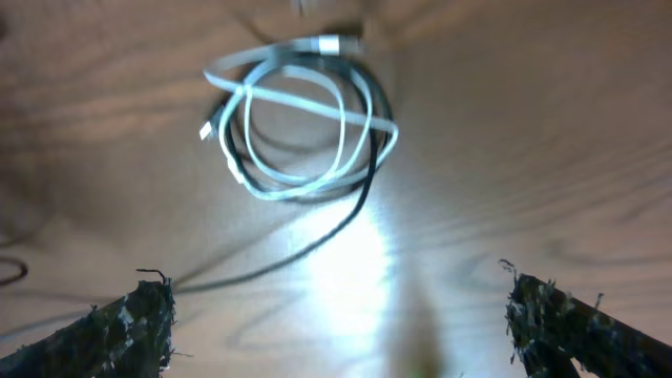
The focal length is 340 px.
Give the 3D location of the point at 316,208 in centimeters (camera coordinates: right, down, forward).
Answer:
(-1.3, 1.7, 27.8)

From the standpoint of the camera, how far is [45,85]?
25.7 centimetres

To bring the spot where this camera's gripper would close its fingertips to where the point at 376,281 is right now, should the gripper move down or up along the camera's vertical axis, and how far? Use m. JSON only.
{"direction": "down", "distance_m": 0.049}

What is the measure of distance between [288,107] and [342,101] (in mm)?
40

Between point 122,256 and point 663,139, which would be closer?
point 663,139

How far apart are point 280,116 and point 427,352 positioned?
262 millimetres

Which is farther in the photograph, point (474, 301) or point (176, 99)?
point (474, 301)

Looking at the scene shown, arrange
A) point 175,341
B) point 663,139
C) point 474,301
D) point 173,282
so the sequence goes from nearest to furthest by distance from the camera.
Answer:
point 663,139
point 474,301
point 173,282
point 175,341

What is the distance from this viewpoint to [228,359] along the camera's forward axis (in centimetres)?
35.7

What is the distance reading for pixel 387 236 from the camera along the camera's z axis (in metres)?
0.28

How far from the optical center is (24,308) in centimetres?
35.2

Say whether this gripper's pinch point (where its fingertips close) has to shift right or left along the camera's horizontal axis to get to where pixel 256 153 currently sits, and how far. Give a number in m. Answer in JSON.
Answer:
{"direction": "left", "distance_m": 0.059}

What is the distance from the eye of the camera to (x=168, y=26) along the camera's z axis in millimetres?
233

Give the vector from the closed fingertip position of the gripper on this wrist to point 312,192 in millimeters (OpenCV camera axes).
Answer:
(-16, -30, 178)

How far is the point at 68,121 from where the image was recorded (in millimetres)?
266

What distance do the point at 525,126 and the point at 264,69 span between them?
189 millimetres

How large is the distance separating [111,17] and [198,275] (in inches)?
8.60

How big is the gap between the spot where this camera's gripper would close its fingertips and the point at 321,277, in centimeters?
21.6

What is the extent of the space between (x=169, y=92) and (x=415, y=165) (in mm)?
191

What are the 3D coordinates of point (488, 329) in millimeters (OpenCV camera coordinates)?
(144, 131, 312)

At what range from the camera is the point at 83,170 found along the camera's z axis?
11.13 inches

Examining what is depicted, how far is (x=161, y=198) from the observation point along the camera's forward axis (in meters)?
0.29

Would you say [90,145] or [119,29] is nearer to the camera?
[119,29]

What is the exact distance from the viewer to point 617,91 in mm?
225

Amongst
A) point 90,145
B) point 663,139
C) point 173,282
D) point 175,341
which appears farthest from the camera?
point 175,341

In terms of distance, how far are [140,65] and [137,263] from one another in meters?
0.18

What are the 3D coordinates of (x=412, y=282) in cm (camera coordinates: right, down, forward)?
(7.0, 8.4, 29.9)
